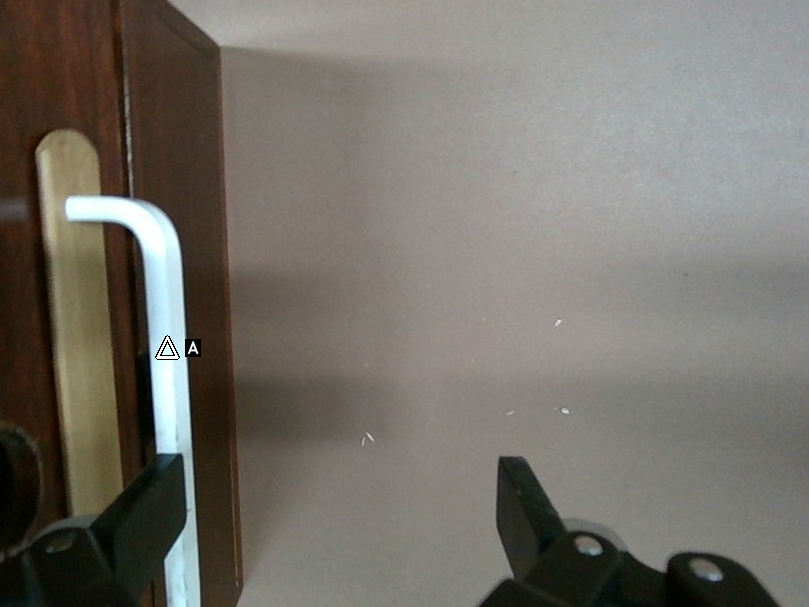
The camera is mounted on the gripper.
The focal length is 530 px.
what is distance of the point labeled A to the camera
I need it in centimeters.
16.7 cm
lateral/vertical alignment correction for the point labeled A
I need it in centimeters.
left 5.5 cm, then up 4.2 cm
